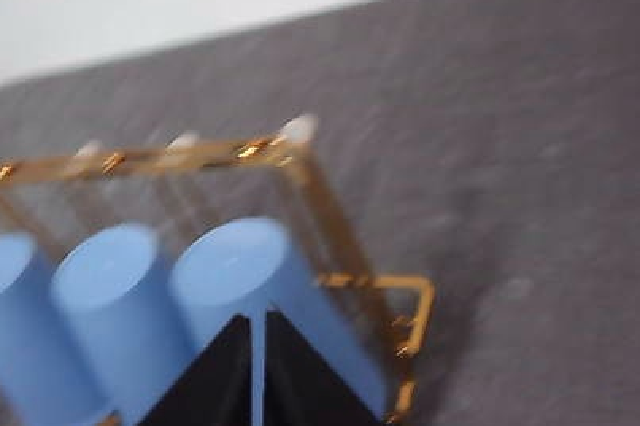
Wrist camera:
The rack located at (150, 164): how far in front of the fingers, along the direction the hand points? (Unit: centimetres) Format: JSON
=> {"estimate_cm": 23.5}
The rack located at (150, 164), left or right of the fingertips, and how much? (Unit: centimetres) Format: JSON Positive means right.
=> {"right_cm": -5.3}
